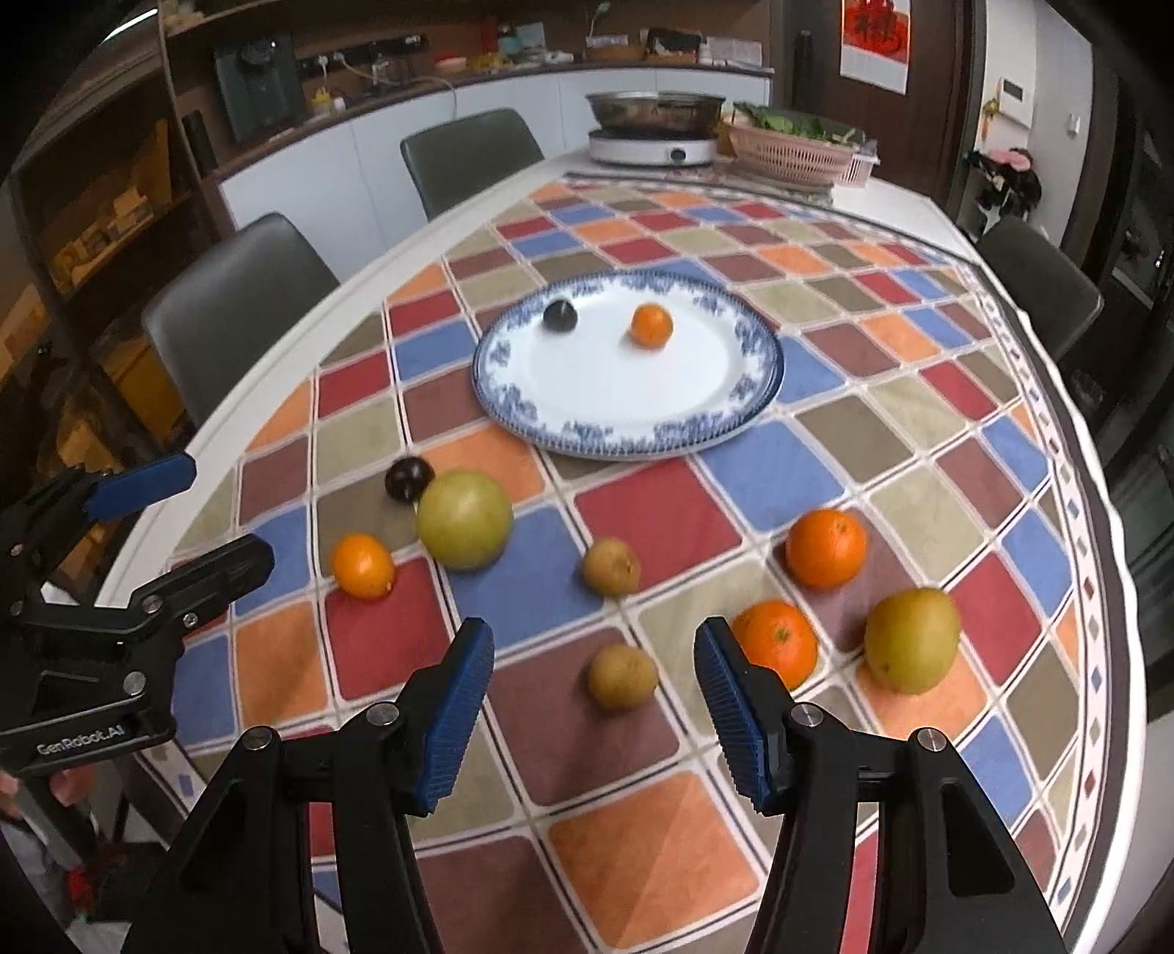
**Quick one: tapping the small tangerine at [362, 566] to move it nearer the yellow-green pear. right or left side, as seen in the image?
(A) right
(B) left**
B

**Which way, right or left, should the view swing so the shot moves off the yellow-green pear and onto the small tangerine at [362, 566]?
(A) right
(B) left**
B

